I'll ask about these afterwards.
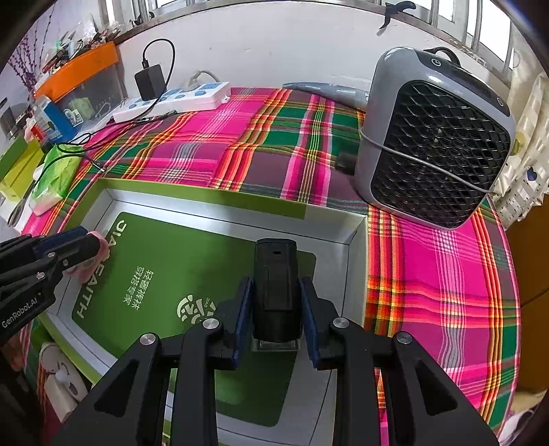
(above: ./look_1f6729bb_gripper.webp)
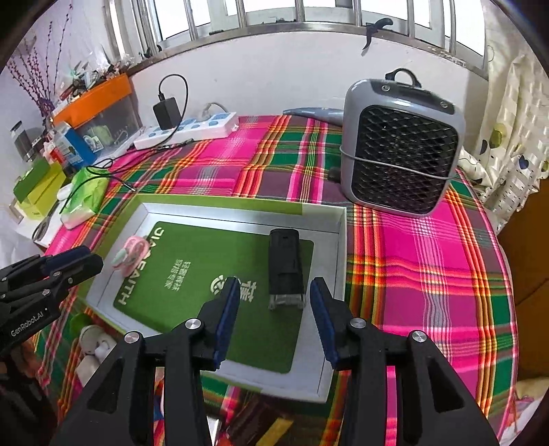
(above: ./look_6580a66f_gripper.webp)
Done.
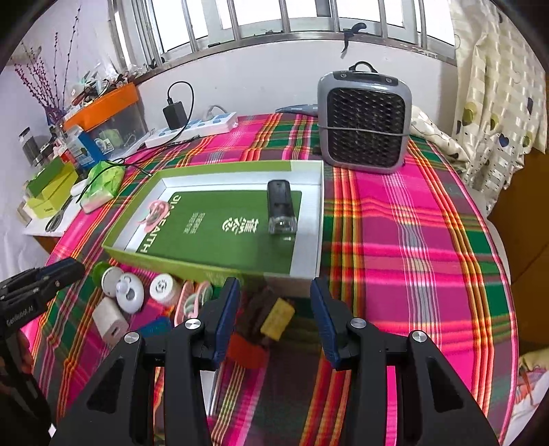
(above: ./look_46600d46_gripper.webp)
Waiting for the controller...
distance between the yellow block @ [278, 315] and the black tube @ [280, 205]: 10.8 centimetres
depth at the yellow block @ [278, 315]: 12.8 centimetres
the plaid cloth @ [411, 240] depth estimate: 17.7 centimetres
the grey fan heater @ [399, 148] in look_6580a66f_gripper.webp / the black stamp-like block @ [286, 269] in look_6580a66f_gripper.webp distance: 13.6 centimetres
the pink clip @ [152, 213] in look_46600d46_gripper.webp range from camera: 23.3 centimetres
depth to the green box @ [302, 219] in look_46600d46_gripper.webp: 21.5 centimetres
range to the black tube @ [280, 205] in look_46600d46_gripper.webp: 20.2 centimetres
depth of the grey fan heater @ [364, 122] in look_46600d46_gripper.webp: 20.3 centimetres
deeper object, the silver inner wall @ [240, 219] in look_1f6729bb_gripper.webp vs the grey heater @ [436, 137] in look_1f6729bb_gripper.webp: The silver inner wall
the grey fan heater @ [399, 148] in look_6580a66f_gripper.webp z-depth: 14.2 centimetres
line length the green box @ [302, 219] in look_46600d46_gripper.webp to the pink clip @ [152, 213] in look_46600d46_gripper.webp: 18.1 centimetres
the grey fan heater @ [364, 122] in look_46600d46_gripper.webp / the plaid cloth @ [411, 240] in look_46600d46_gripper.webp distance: 14.0 centimetres
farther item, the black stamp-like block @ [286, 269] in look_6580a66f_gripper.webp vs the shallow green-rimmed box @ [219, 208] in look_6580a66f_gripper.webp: The shallow green-rimmed box
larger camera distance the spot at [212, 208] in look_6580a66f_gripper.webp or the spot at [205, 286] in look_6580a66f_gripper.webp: The spot at [212, 208] in look_6580a66f_gripper.webp
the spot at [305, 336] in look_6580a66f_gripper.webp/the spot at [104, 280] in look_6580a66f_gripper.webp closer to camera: The spot at [305, 336] in look_6580a66f_gripper.webp
